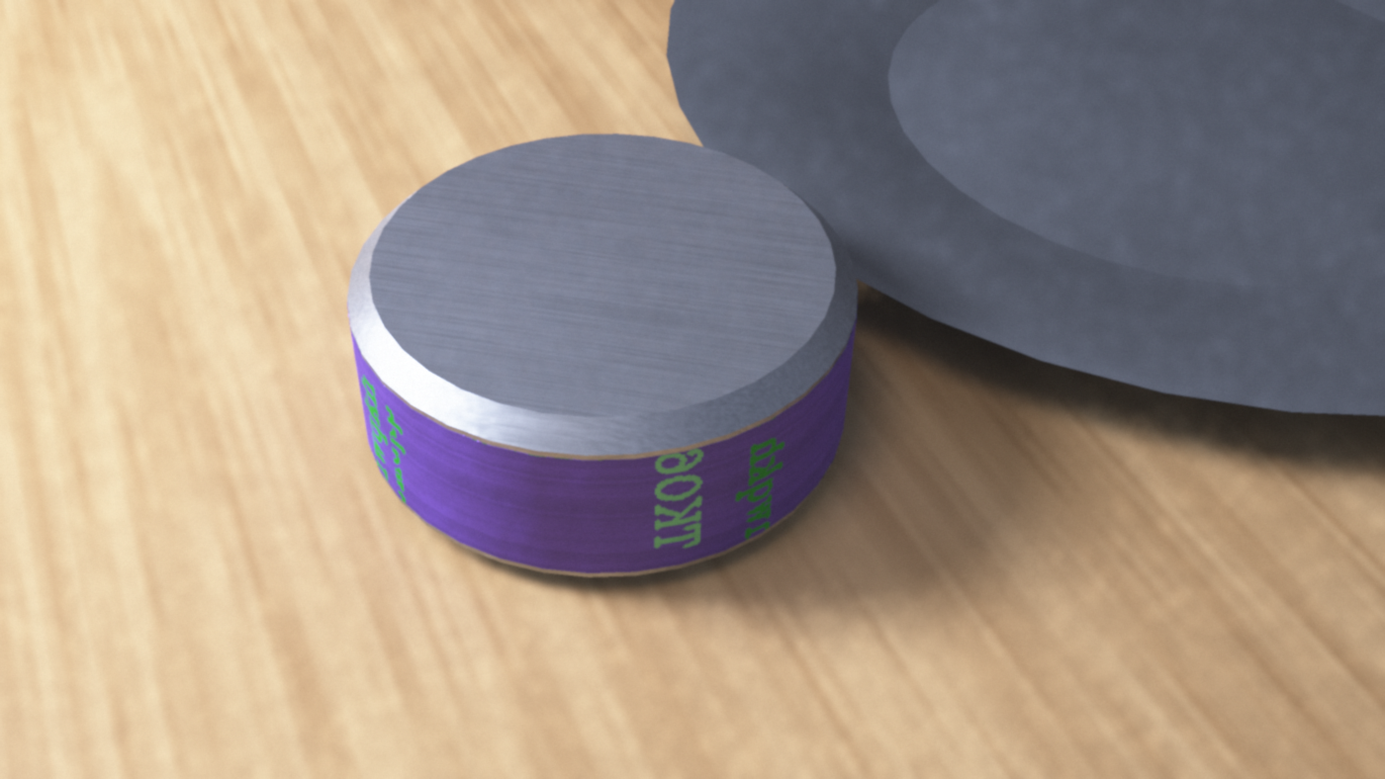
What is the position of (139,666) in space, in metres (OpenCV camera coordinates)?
(-0.084, 0.042, 0.240)

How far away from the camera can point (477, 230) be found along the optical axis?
0.873 feet

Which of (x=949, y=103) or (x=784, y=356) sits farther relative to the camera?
(x=949, y=103)

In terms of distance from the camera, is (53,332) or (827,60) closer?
(53,332)

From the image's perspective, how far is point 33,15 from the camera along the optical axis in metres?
0.387

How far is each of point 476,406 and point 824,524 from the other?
66mm

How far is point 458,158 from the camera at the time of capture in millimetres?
345

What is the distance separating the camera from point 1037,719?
236mm

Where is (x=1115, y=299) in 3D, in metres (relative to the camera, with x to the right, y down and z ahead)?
(0.080, -0.017, 0.296)

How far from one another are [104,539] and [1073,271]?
0.184 m

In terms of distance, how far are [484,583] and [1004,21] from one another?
21.3cm

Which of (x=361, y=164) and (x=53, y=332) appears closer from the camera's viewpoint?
(x=53, y=332)

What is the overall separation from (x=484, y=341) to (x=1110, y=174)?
0.159 meters

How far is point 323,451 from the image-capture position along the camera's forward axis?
0.904 ft

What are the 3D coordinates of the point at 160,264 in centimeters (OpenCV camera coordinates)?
(-10.6, -2.5, 31.4)

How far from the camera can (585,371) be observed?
0.787 ft

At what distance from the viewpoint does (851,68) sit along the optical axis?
14.31 inches

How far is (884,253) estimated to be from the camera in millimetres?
298

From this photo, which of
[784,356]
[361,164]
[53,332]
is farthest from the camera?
[361,164]

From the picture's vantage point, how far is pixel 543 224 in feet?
0.878

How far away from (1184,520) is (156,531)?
173mm

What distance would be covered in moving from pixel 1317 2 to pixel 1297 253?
0.113 meters

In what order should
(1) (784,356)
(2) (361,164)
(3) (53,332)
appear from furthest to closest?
1. (2) (361,164)
2. (3) (53,332)
3. (1) (784,356)
